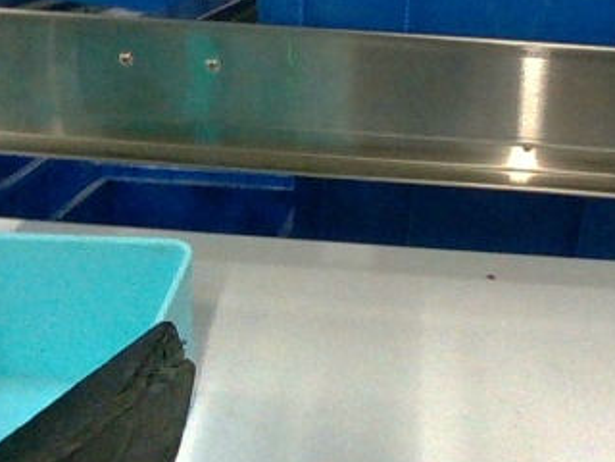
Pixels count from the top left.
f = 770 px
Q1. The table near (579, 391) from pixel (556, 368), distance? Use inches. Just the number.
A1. 0.9

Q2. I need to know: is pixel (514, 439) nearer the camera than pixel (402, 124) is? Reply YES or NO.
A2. YES

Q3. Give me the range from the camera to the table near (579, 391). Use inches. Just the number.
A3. 17.8

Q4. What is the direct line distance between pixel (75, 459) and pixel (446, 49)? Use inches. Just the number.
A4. 16.4

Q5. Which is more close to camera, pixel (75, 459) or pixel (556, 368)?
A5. pixel (75, 459)

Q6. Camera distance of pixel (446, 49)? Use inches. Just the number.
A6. 18.2

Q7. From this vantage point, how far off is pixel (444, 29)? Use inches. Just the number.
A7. 18.6

